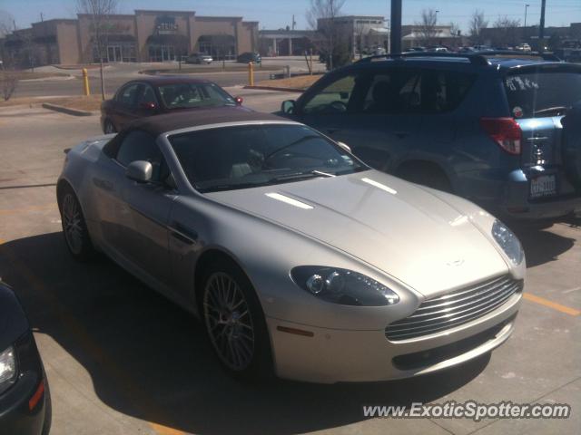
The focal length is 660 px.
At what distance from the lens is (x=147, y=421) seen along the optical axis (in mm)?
3482

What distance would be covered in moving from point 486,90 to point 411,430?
3465mm

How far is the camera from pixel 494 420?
136 inches

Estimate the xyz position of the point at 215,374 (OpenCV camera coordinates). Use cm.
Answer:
(-45, 95, 397)

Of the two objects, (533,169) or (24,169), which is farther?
(24,169)

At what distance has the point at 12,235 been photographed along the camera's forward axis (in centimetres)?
708

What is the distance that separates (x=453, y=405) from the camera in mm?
3564

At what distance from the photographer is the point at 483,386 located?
148 inches

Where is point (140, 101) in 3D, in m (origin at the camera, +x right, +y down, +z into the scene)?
(-2.80, -2.17, 12.23)

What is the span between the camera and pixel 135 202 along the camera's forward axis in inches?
190

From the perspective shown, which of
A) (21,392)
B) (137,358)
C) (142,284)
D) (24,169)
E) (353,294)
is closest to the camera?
(21,392)

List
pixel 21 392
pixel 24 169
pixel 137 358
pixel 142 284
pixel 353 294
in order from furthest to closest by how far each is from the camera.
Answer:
pixel 24 169 → pixel 142 284 → pixel 137 358 → pixel 353 294 → pixel 21 392

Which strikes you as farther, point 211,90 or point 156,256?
point 211,90

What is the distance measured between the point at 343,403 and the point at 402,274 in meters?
0.81

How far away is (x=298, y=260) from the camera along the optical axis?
348 cm

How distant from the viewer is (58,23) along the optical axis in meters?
78.3

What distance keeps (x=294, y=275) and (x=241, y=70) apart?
189ft

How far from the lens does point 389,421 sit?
11.3 ft

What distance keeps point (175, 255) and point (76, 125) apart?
1455 centimetres

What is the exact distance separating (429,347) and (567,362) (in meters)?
1.22

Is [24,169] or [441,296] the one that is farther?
[24,169]

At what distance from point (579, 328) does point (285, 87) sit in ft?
84.7

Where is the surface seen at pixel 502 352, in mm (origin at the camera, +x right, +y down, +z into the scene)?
(1353, 861, 4195)
